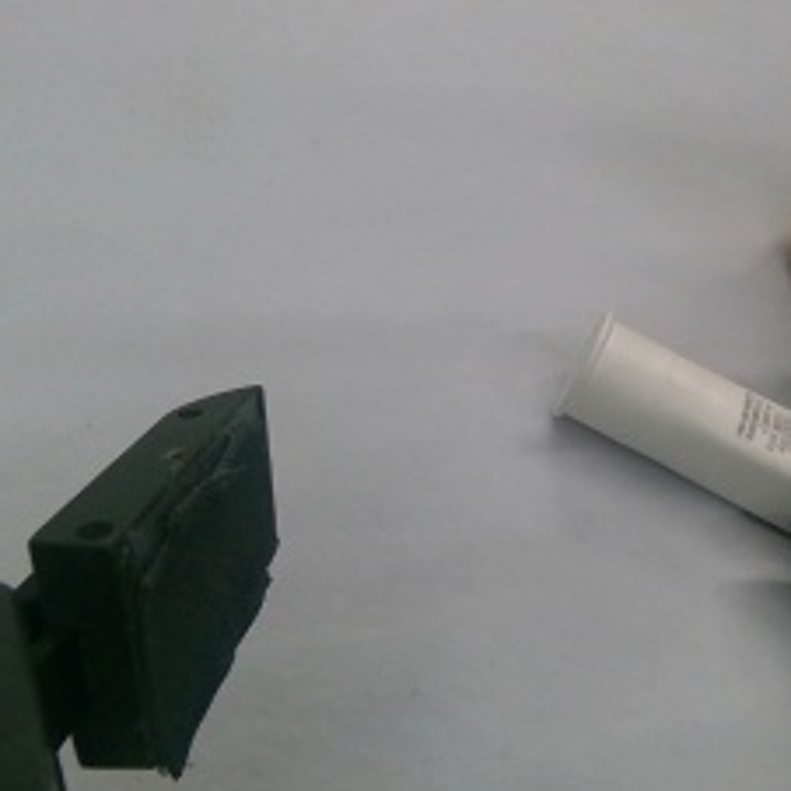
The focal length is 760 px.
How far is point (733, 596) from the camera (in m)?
0.17
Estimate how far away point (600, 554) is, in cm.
16.4
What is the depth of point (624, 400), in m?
0.17
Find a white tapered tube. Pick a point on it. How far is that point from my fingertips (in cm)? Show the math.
Where the fingertips would meet: at (547, 433), depth ≈ 11.2 cm
White tapered tube: at (684, 414), depth ≈ 16.6 cm
Forward = object depth - fingertip depth = 16.6 - 11.2 = 5.4 cm
Right of the fingertips ≈ 3.5 cm
Down from the fingertips ≈ -0.3 cm
Distance = √(forward² + right² + down²) = √(5.4² + 3.5² + (-0.3)²) = 6.4 cm
